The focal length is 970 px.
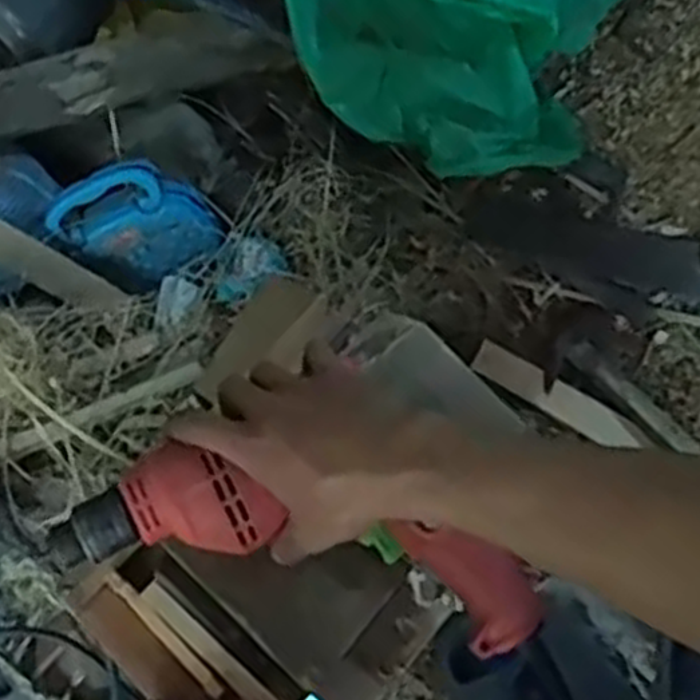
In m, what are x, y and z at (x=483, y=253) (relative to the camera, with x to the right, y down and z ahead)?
(0.115, -0.086, 0.857)

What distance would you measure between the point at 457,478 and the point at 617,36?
635 mm

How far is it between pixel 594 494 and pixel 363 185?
47.8 cm

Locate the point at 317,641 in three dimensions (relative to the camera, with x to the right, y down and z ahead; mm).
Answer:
(-21, 171, 608)

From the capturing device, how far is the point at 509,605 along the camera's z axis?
1.778 ft

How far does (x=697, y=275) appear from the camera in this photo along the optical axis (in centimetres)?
82.6

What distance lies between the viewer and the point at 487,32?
2.482 ft

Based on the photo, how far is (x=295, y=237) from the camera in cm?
78.3

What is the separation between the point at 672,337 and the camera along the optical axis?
83.8cm

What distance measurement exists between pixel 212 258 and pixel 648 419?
1.236 ft

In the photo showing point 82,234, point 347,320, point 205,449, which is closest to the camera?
point 205,449

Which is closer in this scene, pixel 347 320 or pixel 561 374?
pixel 347 320

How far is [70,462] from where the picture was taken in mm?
718

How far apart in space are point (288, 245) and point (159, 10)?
0.263m

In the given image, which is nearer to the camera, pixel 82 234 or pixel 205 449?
pixel 205 449

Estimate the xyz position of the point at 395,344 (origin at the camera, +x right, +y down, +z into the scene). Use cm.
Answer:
(2.7, -0.5, 61.1)

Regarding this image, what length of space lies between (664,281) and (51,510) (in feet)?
1.725

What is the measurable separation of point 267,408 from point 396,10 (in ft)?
1.341

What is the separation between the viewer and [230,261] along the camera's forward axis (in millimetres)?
808

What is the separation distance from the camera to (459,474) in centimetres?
42.3

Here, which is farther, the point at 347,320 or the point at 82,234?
the point at 82,234

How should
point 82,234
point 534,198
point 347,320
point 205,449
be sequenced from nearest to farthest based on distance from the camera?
1. point 205,449
2. point 347,320
3. point 82,234
4. point 534,198

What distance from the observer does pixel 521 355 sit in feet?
2.737
